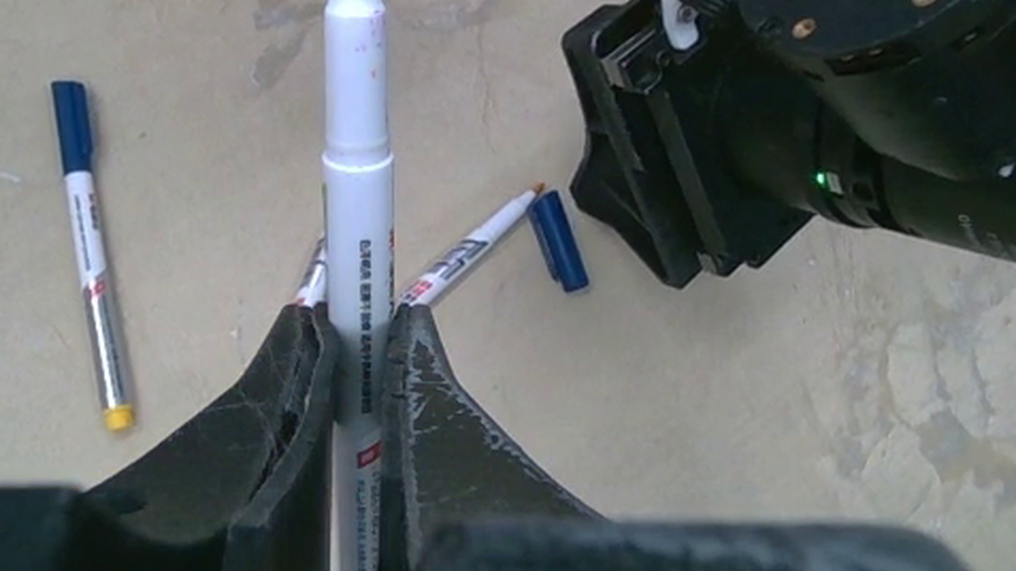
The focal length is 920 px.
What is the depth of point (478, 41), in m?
0.41
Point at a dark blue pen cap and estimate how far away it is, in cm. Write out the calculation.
Pixel: (67, 88)
Endpoints: (68, 82), (78, 169)
Size in the image = √((78 - 68)² + (169 - 82)²) = 88 px
True size ≈ 3.6 cm
Distance from the camera = focal length · true size / size in the image = 920 · 3.6 / 88 = 37.6 cm
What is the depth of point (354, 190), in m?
0.12
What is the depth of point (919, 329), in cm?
39.9
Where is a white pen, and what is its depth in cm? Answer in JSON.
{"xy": [354, 160], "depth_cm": 12.2}
